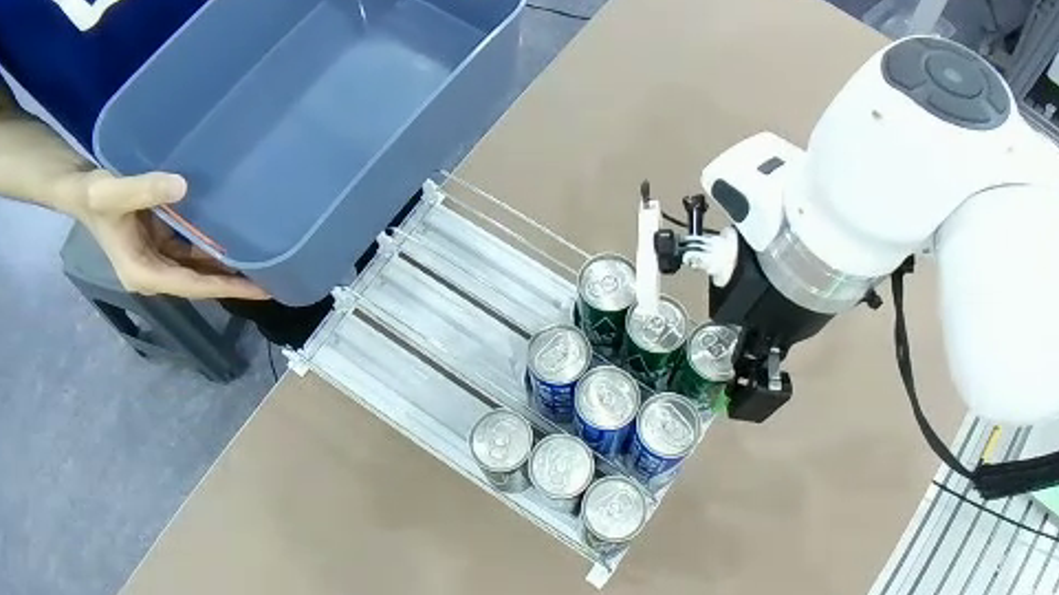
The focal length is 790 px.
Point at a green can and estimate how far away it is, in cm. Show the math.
Position in the image: (657, 366)
Opposite edges: (627, 333), (684, 350)
Span in the image = sqrt((684 - 627)^2 + (350 - 333)^2) = 59 px
Actual span ≈ 4.7 cm
Depth = focal length * actual span / span in the image = 790 * 4.7 / 59 = 62.9 cm
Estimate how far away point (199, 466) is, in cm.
170.6
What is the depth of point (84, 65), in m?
0.540
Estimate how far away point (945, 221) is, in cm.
36.6
